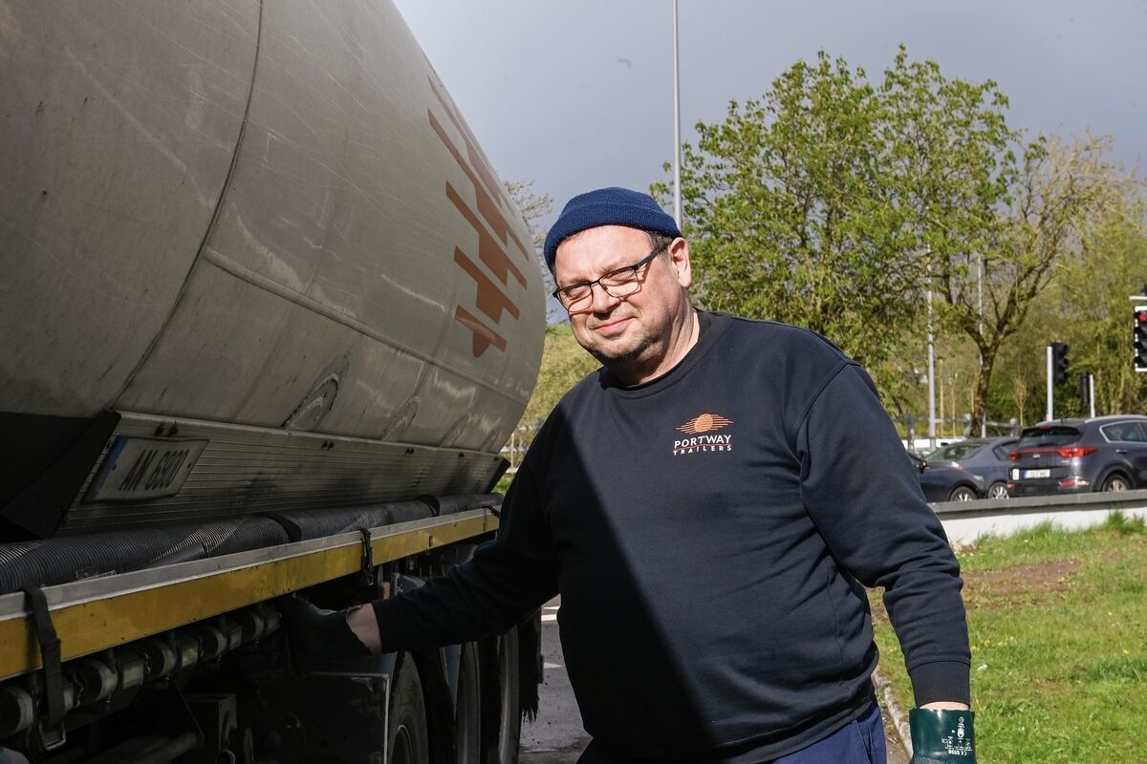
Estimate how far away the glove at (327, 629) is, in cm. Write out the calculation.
Endpoints: (290, 652), (371, 652)
Actual size: about 13.1 cm
Size in the image = 371 - 290 = 81 px
Focal length: about 1970 px
Distance = focal length * actual size / size in the image = 1970 * 13.1 / 81 = 318.6 cm
